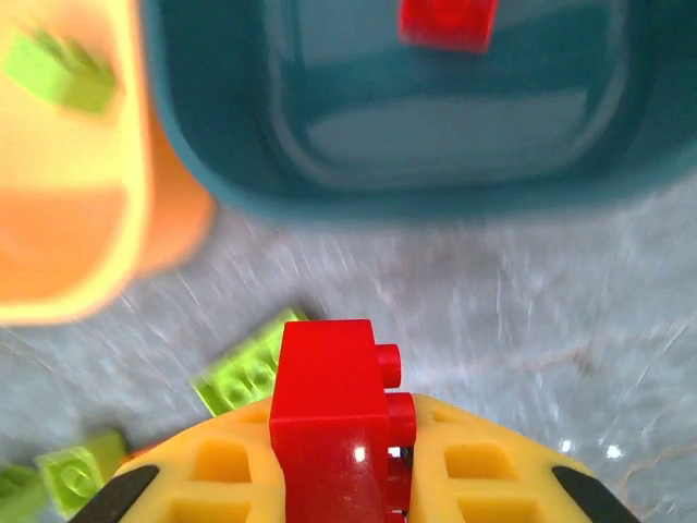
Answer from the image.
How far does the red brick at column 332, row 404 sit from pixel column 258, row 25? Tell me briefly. Best guess: 16.4 cm.
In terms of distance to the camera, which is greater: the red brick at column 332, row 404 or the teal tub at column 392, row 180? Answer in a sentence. I think the teal tub.
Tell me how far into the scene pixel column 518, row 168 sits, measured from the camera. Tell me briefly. Approximately 16.5 cm.
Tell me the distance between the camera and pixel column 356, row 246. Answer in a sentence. I'd say 18.6 cm.
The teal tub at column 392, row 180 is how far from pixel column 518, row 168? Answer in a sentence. It comes to 5.0 cm.
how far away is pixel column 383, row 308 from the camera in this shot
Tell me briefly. 18.7 cm or so.
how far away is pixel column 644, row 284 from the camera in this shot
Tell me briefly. 16.3 cm from the camera.
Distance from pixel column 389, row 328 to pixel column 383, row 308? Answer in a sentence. My estimate is 0.9 cm.
